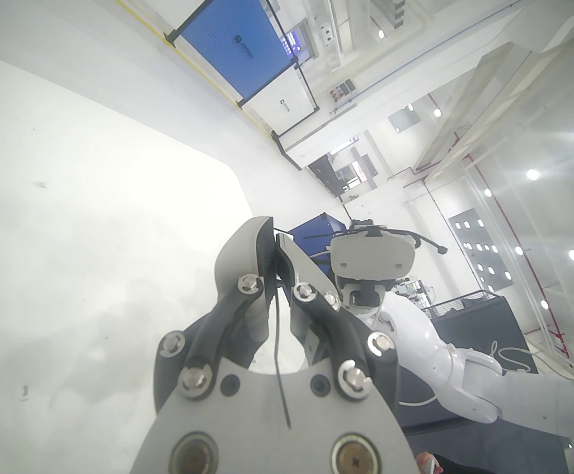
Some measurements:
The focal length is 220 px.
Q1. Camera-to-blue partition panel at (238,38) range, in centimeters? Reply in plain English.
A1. About 255.5cm.

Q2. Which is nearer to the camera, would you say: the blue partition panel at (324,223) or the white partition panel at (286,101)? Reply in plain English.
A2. Should be the blue partition panel.

